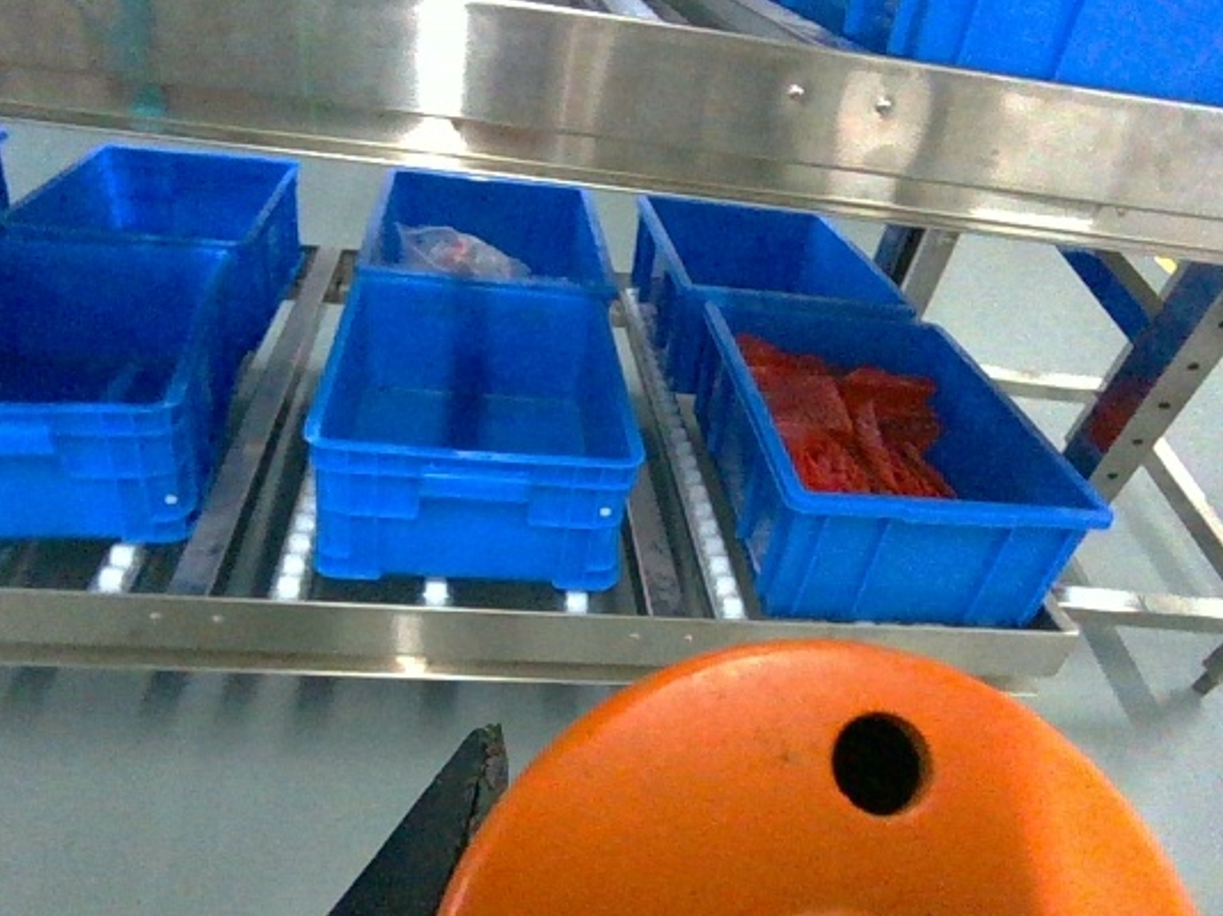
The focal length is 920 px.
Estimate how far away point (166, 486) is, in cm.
90.8
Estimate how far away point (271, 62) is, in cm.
52.9
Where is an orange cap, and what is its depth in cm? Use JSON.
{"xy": [821, 869], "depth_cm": 7.0}
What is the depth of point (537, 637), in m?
0.927
